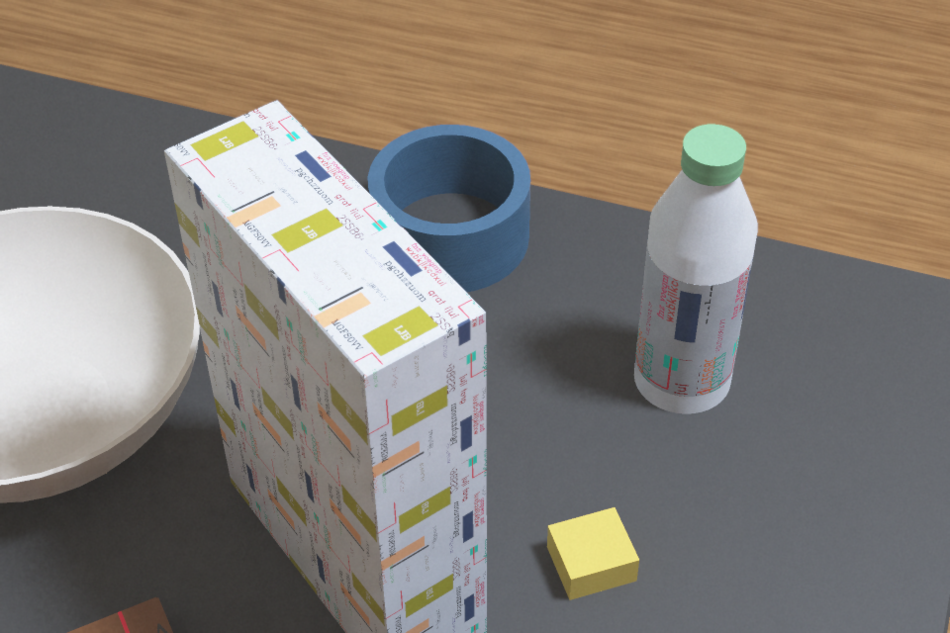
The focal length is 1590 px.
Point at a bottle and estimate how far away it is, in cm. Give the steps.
Location: (696, 276)
Edge pixels: (645, 262), (749, 275)
Span in the image = √((749 − 645)² + (275 − 262)²) = 105 px
Physical span ≈ 5.3 cm
Depth = focal length × physical span ÷ span in the image = 1590 × 5.3 ÷ 105 = 80.3 cm
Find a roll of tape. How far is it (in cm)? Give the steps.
Location: (465, 173)
Edge pixels: (405, 133), (525, 254)
Span in the image = √((525 − 405)² + (254 − 133)²) = 170 px
Physical span ≈ 10.2 cm
Depth = focal length × physical span ÷ span in the image = 1590 × 10.2 ÷ 170 = 95.4 cm
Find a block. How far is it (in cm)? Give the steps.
Location: (592, 553)
Edge pixels: (554, 564), (630, 542)
Span in the image = √((630 − 554)² + (564 − 542)²) = 79 px
Physical span ≈ 3.9 cm
Depth = focal length × physical span ÷ span in the image = 1590 × 3.9 ÷ 79 = 78.5 cm
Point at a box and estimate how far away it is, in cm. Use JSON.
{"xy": [338, 377], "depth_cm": 60.7}
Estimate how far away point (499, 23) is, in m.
2.14
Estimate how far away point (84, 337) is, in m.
0.90
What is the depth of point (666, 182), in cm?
192.4
